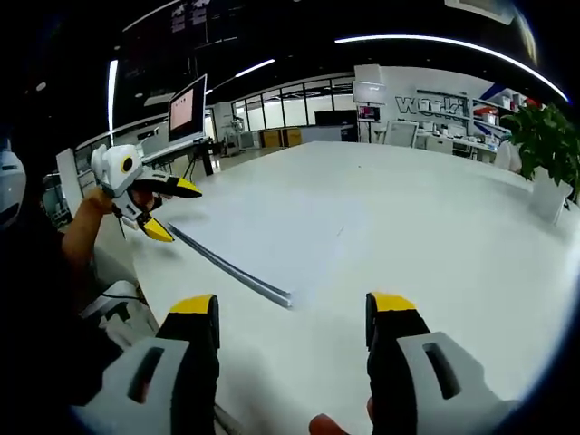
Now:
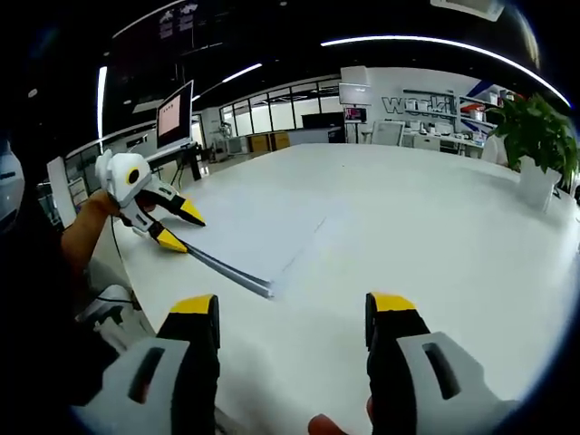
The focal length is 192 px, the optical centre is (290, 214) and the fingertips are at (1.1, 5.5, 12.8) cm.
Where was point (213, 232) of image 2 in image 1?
[223, 231]
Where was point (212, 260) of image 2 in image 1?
[217, 259]
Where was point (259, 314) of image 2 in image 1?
[264, 317]
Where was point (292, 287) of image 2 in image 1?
[303, 293]
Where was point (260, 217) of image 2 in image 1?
[274, 217]
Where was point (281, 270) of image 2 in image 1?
[293, 275]
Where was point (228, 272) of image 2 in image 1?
[234, 272]
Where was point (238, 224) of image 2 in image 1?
[251, 224]
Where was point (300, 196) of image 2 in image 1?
[315, 197]
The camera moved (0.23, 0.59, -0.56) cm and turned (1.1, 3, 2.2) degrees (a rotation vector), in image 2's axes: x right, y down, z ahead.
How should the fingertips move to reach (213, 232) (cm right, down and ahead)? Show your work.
Same point in image 1: (223, 231)
Lens distortion: small
With the camera's turn undone = (223, 231) rotated by (-1.1, -3, -2.2) degrees = (212, 238)
Disparity in y = 238 - 232 = 6 px, too small to triangulate
Depth: about 25.9 cm
Right of the camera: about -11.2 cm
Down from the camera: about 2.6 cm
From the fingertips = (right, down, depth) - fingertips = (-11.2, 2.6, 25.9) - (1.1, 5.5, 12.8) = (-12.3, -2.9, 13.1) cm
Between the fingers? no
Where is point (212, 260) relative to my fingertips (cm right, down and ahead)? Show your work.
Same point in image 1: (217, 259)
Lens distortion: small
With the camera's turn undone = (217, 259) rotated by (-1.1, -3, -2.2) degrees = (207, 267)
Disparity in y = 267 - 260 = 7 px, too small to triangulate
Depth: about 20.6 cm
Right of the camera: about -9.2 cm
Down from the camera: about 5.4 cm
From the fingertips = (right, down, depth) - fingertips = (-9.2, 5.4, 20.6) - (1.1, 5.5, 12.8) = (-10.3, -0.1, 7.8) cm
Between the fingers? no
